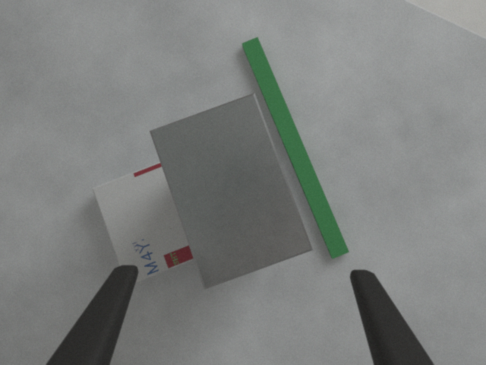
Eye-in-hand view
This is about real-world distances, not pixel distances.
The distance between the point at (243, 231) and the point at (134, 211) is 11.6 centimetres.
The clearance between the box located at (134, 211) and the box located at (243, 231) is 1.1 centimetres.
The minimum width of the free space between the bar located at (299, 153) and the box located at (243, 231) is 1.7 centimetres.
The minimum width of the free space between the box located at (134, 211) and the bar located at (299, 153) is 7.0 centimetres.
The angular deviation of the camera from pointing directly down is 4°.
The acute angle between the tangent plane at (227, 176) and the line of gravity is 90°.
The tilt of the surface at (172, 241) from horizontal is 0°.
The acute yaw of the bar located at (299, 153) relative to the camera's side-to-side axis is 68°.
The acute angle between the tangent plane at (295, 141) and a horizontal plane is 0°.
